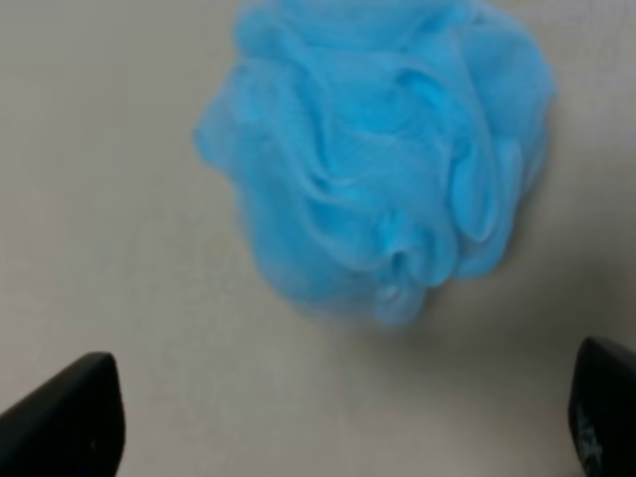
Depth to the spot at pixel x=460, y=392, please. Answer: 0.344 metres
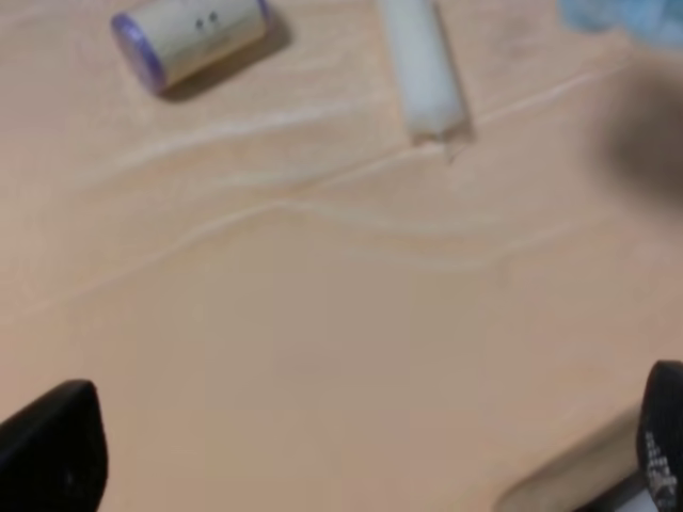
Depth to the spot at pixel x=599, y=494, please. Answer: 0.440 metres
